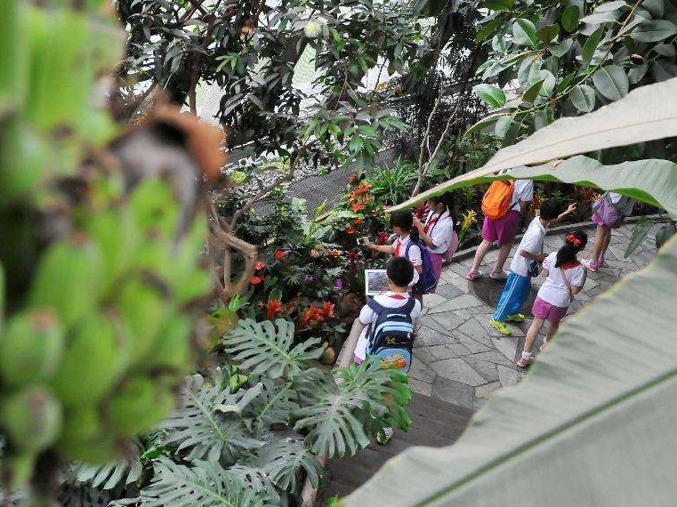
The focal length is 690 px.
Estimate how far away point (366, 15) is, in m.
4.777
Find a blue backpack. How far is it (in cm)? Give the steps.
Location: (391, 334)
Edges: (390, 308), (393, 367)
Apparent span = sqrt((393 - 390)^2 + (367 - 308)^2) = 59 px
Physical span ≈ 38.4 cm
Distance from the camera = focal length * physical span / apparent span = 690 * 38.4 / 59 = 449.1 cm
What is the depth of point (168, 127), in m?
1.407
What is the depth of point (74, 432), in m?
1.385
